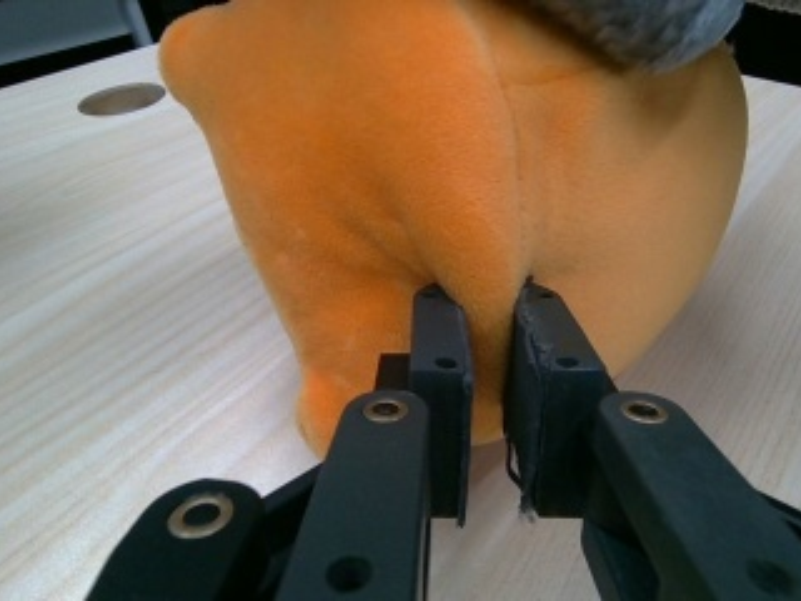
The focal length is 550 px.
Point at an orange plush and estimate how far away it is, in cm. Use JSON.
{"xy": [456, 164], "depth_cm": 9.6}
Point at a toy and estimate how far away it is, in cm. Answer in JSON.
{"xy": [494, 306], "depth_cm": 9.1}
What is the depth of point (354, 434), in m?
0.065
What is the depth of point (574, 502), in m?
0.080
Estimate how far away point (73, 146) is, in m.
0.280
